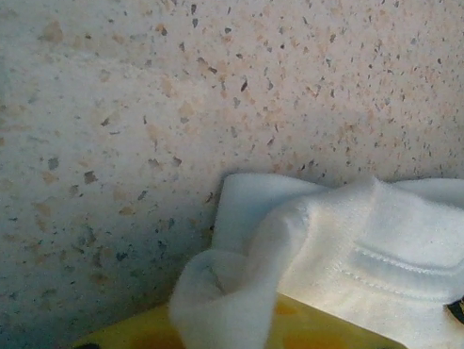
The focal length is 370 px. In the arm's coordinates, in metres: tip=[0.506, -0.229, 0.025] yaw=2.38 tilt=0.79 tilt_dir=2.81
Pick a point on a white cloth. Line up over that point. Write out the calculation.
White cloth: pixel (377, 254)
Spot straight below the gripper: (213, 294)
Offset right in the picture: about 0.047 m
Offset up in the picture: about 0.006 m
Picture right, in the arm's axes = (cos(yaw), sin(yaw)) = (cos(2.38), sin(2.38)) = (-0.724, 0.690)
Picture up, in the arm's axes = (-sin(yaw), cos(yaw)) = (-0.690, -0.724)
Move = offset right * picture right + offset up * picture up = 0.047 * (-0.724, 0.690) + 0.006 * (-0.690, -0.724) = (-0.038, 0.028) m
New position = tip + move = (0.506, -0.229) + (-0.038, 0.028) = (0.468, -0.201) m
Distance to move = sqrt((-0.038)^2 + 0.028^2) = 0.047 m
Lined up before the move (within 0.02 m)? 0.047 >= 0.02, so no
